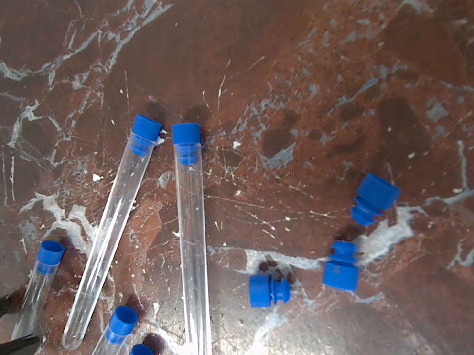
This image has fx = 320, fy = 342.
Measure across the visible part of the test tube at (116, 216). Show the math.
Actual size ≈ 16.7 cm
Edge pixels: (71, 350), (149, 119)
Size in pixels = √((149 - 71)² + (350 - 119)²) = 244 px
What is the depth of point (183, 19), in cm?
18.3
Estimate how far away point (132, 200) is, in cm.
20.3
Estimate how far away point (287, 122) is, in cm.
16.7
